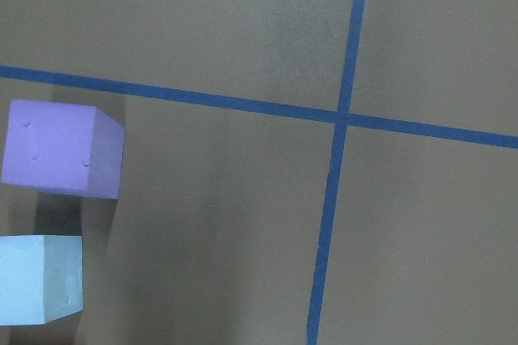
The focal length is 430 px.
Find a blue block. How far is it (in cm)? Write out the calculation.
Position in the image: (28, 279)
Edge pixels: (28, 235), (30, 324)
Apparent size = √((30 − 28)² + (324 − 235)²) = 89 px
Actual size ≈ 6.2 cm
Distance from the camera = focal length × actual size ÷ apparent size = 430 × 6.2 ÷ 89 = 30.0 cm
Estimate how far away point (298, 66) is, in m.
0.367
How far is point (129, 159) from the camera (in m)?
0.362
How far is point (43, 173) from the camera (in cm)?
30.2
